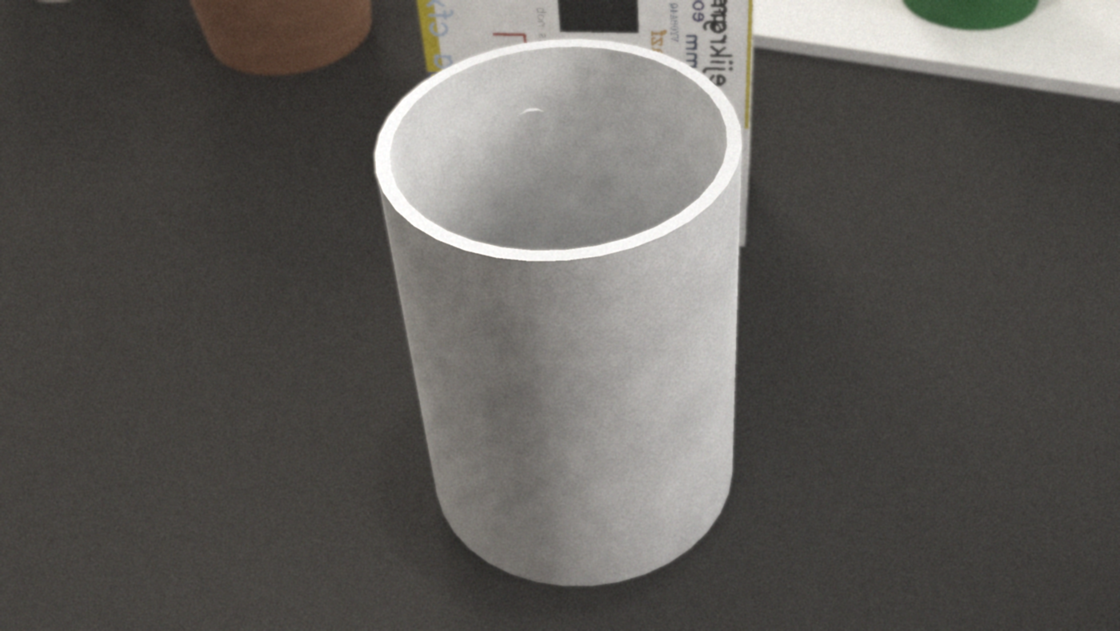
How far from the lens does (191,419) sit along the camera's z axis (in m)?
0.40

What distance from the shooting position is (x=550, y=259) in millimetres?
280

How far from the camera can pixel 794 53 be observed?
51.3 cm

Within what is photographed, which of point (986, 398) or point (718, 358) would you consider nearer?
point (718, 358)

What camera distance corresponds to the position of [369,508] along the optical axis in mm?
374

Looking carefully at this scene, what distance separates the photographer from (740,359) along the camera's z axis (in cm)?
40.5

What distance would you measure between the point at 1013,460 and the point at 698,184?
0.372ft

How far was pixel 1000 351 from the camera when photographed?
40.1 cm

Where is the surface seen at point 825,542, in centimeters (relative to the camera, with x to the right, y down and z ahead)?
(6.6, 5.6, 35.7)

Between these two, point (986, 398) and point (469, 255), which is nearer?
point (469, 255)

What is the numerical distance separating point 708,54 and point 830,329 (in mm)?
85

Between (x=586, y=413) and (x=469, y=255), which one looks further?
(x=586, y=413)

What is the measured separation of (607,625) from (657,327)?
0.08 m

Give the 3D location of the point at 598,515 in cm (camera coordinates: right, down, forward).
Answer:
(0.9, 4.6, 33.4)

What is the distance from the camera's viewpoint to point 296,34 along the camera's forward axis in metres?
0.51

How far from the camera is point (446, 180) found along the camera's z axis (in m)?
0.34

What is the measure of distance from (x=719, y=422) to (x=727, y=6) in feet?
0.38

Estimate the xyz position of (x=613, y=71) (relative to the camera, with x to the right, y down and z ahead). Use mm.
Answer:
(12, -57, 336)

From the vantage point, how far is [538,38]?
15.60 inches

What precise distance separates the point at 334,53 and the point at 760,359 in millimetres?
213

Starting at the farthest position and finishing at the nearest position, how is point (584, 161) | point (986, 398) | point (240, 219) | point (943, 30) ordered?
point (943, 30)
point (240, 219)
point (986, 398)
point (584, 161)

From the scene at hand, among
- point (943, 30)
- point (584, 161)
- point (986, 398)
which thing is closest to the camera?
point (584, 161)

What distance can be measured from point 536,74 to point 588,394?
0.08 m
